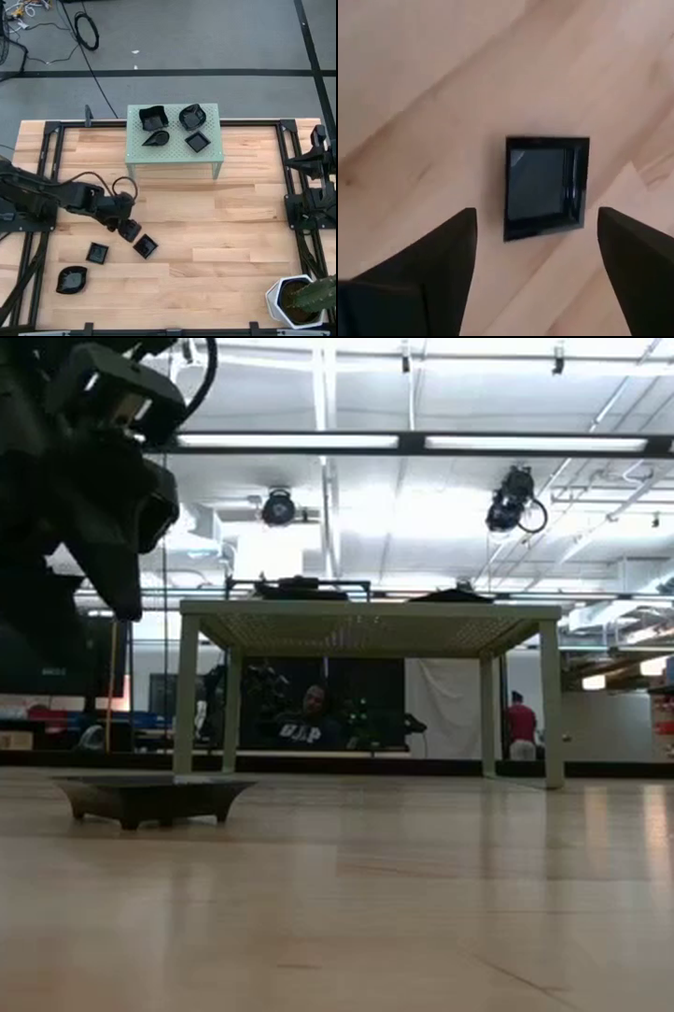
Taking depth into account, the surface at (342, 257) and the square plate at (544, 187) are 4.8 inches apart.
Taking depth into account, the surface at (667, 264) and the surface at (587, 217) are 6.5 inches apart.
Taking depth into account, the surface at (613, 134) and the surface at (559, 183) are 2.5 inches apart.
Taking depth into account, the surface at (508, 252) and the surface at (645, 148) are 5.7 inches apart.
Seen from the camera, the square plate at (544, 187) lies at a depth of 7.8 inches.
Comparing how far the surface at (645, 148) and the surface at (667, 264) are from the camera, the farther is the surface at (645, 148).
